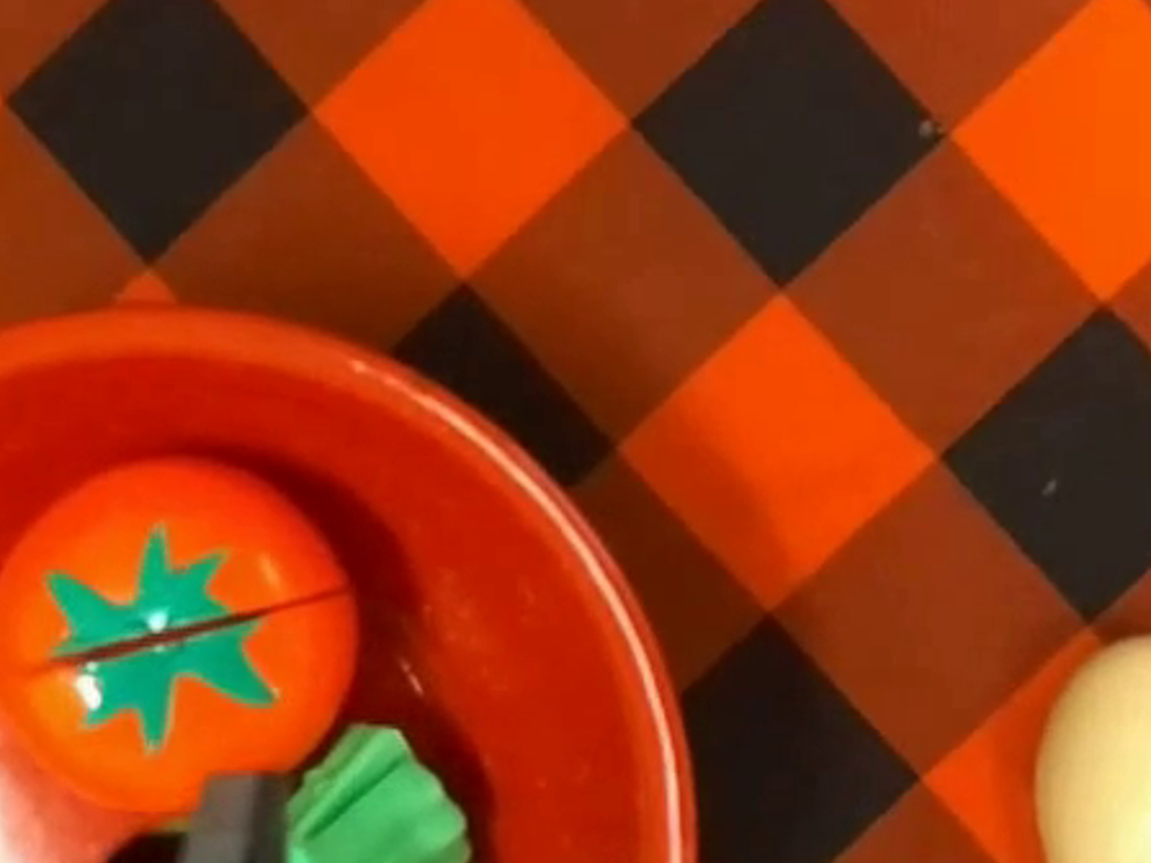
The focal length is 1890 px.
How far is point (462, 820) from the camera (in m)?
0.320
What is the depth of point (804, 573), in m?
0.333
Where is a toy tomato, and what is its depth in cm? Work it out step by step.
Pixel: (168, 591)
Edges: (2, 698), (338, 566)
Size in pixels = √((338 - 2)² + (698 - 566)²) = 361 px
Actual size ≈ 5.7 cm
Depth = focal length · actual size / size in pixels = 1890 · 5.7 / 361 = 29.8 cm
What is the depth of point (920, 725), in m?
0.333
